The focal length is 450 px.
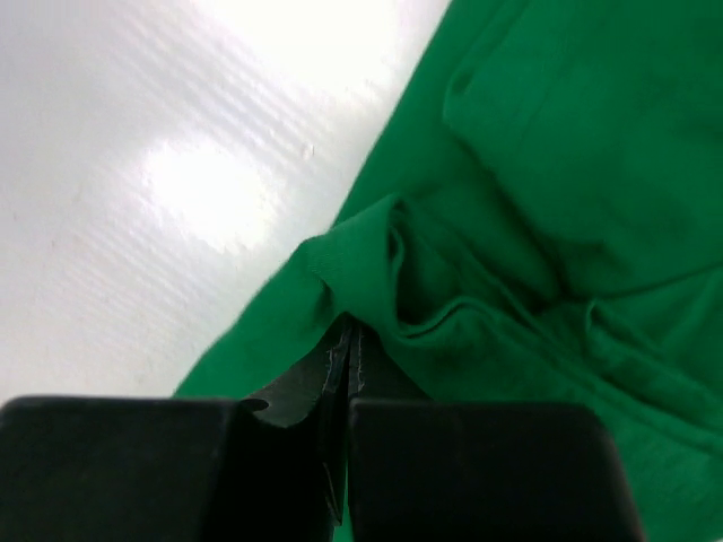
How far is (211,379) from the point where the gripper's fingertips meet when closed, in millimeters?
58

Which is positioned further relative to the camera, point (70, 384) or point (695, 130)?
point (70, 384)

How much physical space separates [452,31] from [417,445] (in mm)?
130

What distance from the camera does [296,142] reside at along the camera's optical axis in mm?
145

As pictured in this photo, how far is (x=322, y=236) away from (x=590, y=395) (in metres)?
0.10

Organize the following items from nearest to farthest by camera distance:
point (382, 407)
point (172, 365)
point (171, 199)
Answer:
point (382, 407), point (171, 199), point (172, 365)

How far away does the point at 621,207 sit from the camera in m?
0.13

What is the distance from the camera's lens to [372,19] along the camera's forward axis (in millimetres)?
132

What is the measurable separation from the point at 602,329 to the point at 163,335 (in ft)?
0.51

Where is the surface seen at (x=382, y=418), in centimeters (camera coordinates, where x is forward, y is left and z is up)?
(3.3, -0.1, -1.1)

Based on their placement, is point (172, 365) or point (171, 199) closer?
point (171, 199)

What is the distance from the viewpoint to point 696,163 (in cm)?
12.9

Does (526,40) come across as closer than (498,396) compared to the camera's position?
Yes

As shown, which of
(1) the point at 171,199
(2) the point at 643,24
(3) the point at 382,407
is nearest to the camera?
(3) the point at 382,407

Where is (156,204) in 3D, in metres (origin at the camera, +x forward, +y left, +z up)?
(0.153, 0.074, 0.022)

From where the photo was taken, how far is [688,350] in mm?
144

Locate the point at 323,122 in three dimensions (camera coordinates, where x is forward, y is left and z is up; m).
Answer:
(0.142, 0.015, 0.047)

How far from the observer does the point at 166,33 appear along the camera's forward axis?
5.37 inches

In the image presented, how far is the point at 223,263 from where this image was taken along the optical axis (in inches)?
6.26

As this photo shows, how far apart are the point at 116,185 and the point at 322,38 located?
3.37 inches

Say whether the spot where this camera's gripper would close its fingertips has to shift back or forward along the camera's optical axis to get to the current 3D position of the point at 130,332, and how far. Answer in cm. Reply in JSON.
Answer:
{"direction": "forward", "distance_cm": 2.0}

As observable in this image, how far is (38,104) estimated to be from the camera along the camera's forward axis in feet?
0.47

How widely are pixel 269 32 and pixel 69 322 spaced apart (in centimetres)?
13.1

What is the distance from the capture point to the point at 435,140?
0.14 meters

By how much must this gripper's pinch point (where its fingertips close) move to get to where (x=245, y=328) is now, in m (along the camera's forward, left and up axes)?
(0.005, 0.038, -0.002)

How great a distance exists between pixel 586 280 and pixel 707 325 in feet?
0.15

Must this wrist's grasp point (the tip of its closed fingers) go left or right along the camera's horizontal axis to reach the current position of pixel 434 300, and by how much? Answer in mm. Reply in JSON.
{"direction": "right", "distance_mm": 25}
